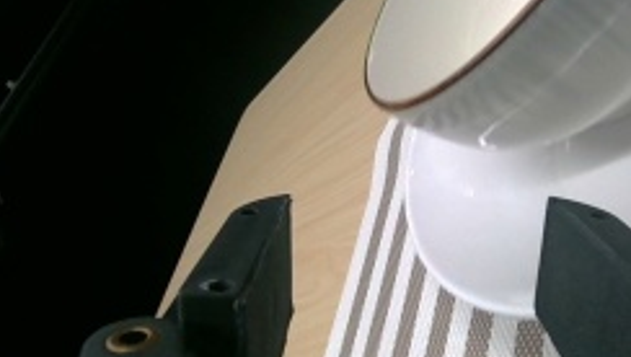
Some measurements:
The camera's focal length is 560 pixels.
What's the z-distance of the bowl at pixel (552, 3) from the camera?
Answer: 11.4 centimeters.
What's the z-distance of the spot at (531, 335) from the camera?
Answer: 16.6 centimeters.
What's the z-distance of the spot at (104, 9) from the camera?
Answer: 142.5 centimeters.
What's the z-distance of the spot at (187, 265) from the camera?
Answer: 71.5 centimeters.
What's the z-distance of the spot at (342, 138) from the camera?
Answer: 41.0 centimeters.
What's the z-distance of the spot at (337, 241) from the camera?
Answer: 33.1 centimeters.
